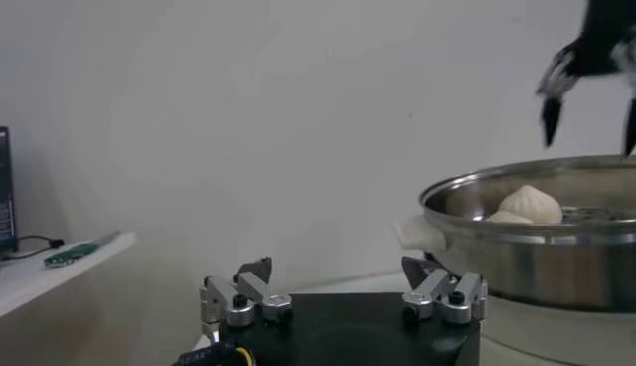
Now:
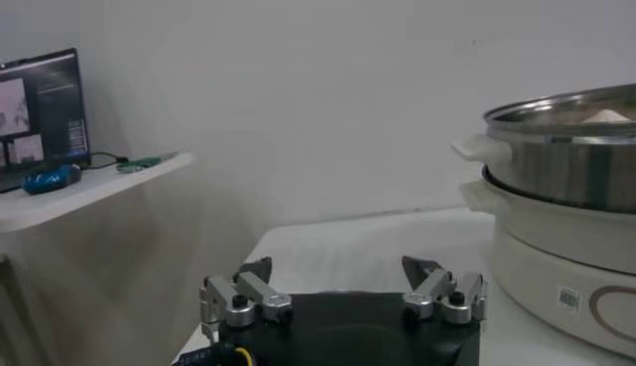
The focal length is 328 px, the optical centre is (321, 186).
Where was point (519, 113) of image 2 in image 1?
[454, 188]
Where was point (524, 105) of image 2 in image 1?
[456, 180]
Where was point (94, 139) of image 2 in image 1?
[23, 222]
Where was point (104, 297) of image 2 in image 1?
out of view
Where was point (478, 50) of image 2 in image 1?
[415, 121]
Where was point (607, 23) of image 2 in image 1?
[520, 98]
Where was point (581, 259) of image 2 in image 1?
[521, 347]
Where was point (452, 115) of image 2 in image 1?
[397, 182]
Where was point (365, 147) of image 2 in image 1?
[316, 216]
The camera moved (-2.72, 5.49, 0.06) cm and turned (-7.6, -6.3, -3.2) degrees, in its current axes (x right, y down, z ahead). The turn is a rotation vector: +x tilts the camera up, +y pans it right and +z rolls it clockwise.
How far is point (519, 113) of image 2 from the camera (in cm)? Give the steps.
Match in image 1: (454, 188)
Lens distortion: small
Without the rotation = (454, 188) rotated by (7.6, 6.3, 3.2) degrees = (500, 152)
Parallax in y = 152 − 113 = 39 px
Pixels from centre = 152 − 186 = -34 px
Depth = (focal length × move down − pixels from centre × move ahead) ÷ parallax = (328 × 5.49 − (-34) × 0.06) ÷ 39 = (1800.72 − (-2.04)) ÷ 39 = 1802.76 ÷ 39 = 46.2 cm
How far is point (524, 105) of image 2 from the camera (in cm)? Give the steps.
Match in image 1: (456, 180)
Lens distortion: small
Without the rotation = (456, 180) rotated by (7.6, 6.3, 3.2) degrees = (503, 144)
Parallax in y = 144 − 105 = 39 px
Pixels from centre = 144 − 186 = -42 px
Depth = (focal length × move down − pixels from centre × move ahead) ÷ parallax = (328 × 5.49 − (-42) × 0.06) ÷ 39 = (1800.72 − (-2.52)) ÷ 39 = 1803.24 ÷ 39 = 46.2 cm
